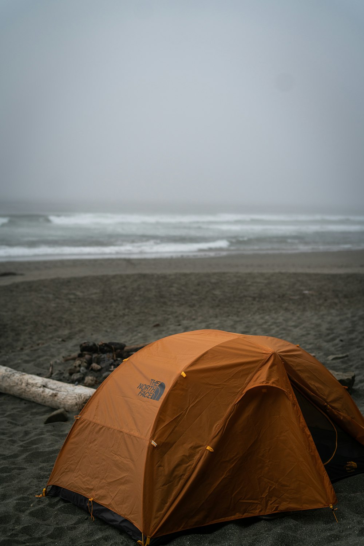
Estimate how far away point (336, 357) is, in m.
7.074
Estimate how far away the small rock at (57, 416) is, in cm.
554.3
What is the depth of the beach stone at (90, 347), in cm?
741.0
